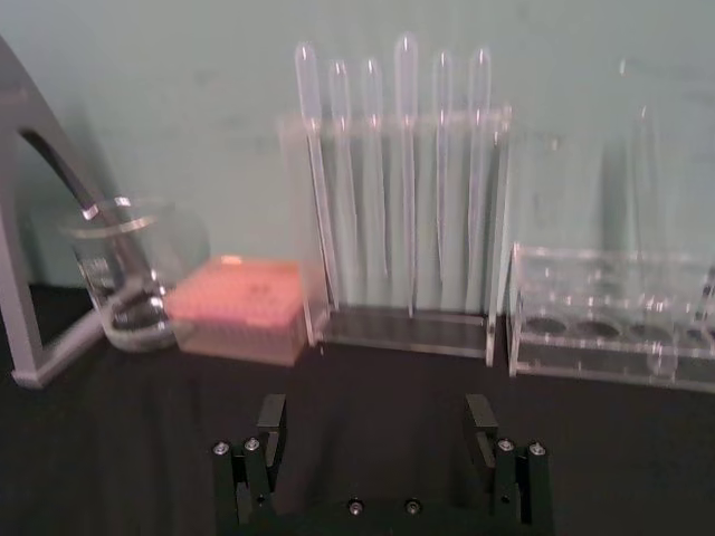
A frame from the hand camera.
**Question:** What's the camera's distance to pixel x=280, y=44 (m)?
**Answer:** 0.340 m

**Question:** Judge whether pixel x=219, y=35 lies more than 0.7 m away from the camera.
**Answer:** no

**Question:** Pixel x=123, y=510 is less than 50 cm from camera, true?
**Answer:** yes

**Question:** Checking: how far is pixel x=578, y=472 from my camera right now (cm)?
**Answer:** 24.9 cm

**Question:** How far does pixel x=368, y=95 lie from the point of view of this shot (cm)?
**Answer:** 33.3 cm

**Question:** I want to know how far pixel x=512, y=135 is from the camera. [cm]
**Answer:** 32.8 cm

